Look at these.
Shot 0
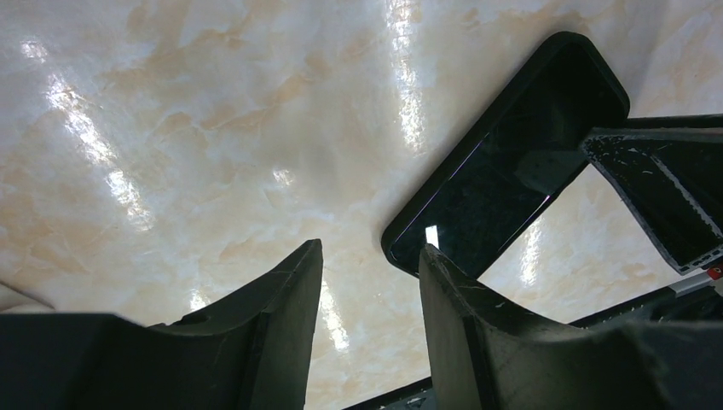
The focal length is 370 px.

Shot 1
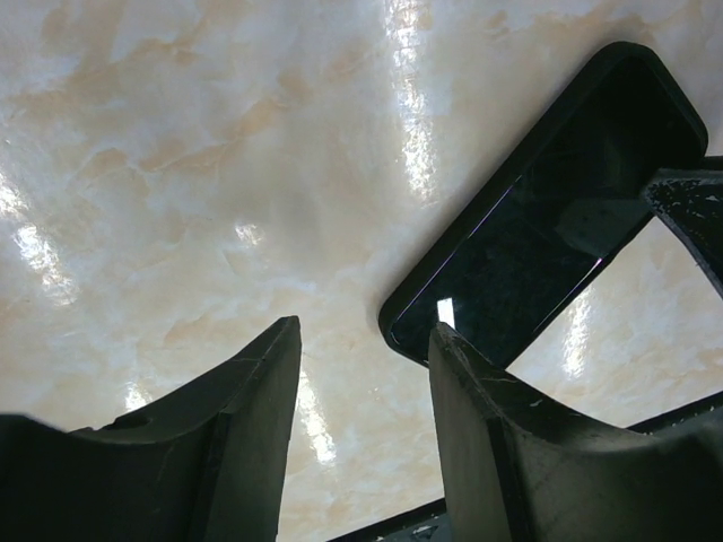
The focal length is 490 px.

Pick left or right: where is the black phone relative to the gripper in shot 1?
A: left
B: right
B

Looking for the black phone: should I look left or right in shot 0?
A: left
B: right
B

